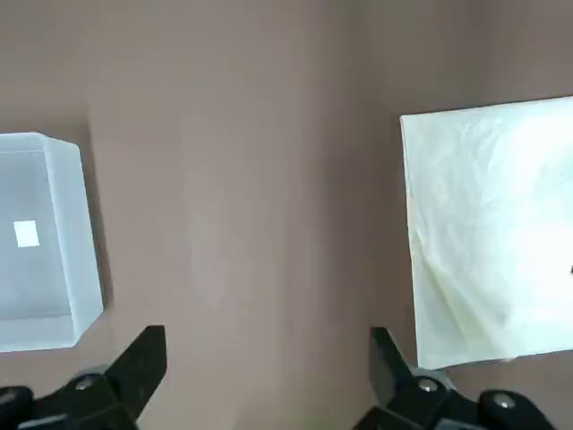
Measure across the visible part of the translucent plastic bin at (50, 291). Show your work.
Actual size ≈ 31.4 cm
Opposite edges: (51, 138), (51, 348)
Size in pixels = 348 - 138 = 210 px
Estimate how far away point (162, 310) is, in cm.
62.8
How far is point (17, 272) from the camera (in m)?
0.606
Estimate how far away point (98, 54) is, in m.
0.561
